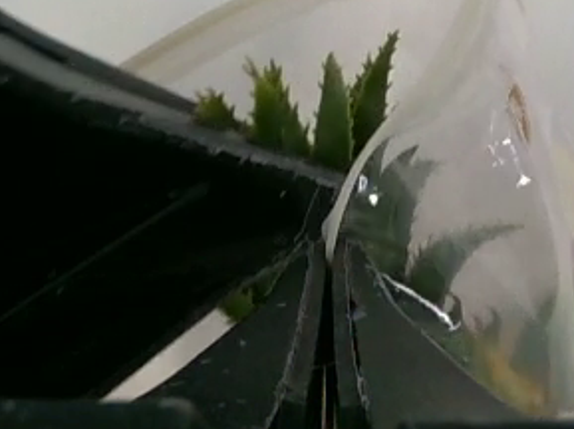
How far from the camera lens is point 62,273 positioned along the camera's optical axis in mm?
131

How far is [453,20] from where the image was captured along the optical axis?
14.48 inches

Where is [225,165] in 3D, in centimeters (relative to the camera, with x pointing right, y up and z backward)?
(-1.1, 0.9, -14.1)

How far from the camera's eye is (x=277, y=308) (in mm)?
108

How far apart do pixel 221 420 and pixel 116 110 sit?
0.216 ft

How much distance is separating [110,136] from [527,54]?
282 millimetres

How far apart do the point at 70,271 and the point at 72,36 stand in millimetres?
277

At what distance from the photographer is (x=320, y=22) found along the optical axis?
0.37 metres

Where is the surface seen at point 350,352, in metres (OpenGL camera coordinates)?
(0.008, -0.016, -0.094)

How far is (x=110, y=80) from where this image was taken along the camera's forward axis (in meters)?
0.13

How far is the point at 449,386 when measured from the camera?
82mm

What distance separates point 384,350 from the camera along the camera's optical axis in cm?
9.3

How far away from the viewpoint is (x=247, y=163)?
143mm

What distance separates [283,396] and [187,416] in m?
0.04

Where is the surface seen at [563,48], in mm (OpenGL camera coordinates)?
(133, 80, -361)

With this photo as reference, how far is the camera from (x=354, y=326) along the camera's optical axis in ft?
0.33
